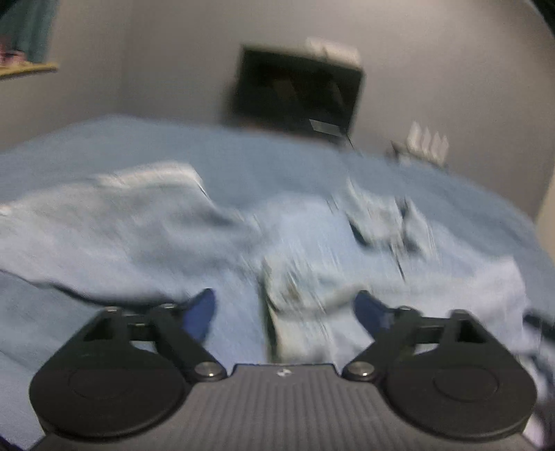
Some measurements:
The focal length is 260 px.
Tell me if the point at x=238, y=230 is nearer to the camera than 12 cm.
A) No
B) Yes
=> A) No
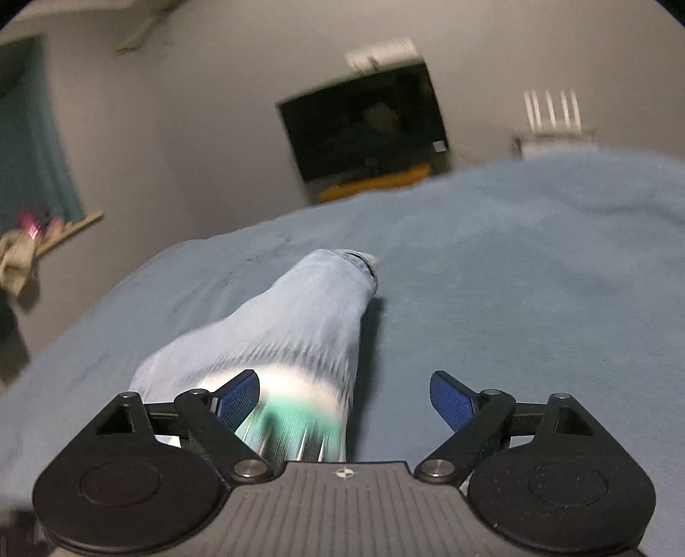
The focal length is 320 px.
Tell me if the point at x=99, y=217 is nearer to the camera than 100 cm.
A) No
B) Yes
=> A) No
